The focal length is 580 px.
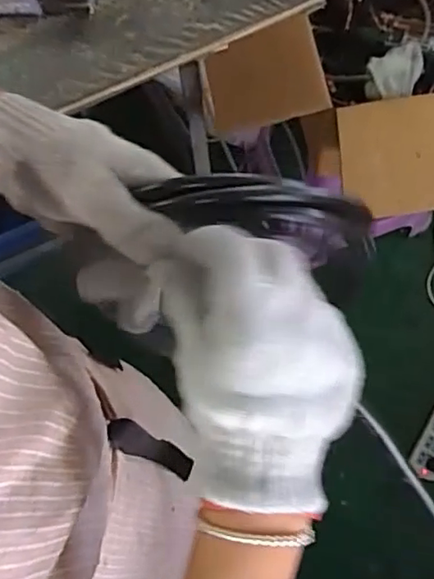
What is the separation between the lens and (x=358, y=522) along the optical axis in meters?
1.219

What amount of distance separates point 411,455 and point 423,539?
0.593 ft

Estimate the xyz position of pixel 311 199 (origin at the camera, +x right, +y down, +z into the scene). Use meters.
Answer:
(0.054, -0.049, 0.324)

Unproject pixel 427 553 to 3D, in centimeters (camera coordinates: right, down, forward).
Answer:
(44.6, 56.0, 113.8)

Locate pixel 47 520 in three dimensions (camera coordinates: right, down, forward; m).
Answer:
(-0.076, 0.105, 0.256)

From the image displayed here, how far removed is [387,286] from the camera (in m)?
1.402

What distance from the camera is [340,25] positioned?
991 millimetres

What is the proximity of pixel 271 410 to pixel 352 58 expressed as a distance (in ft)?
2.858

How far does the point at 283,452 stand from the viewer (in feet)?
0.856

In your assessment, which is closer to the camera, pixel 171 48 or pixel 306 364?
pixel 306 364

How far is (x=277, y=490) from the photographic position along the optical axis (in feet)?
0.840

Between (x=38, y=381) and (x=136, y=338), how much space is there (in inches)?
21.71

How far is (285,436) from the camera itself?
0.852 feet

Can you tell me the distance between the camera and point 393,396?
128.8 centimetres

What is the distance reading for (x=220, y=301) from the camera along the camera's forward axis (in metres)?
0.258

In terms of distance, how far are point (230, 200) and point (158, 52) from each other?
47.9 cm

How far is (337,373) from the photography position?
0.878 ft

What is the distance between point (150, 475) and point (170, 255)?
0.888ft

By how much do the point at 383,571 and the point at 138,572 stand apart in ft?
2.924
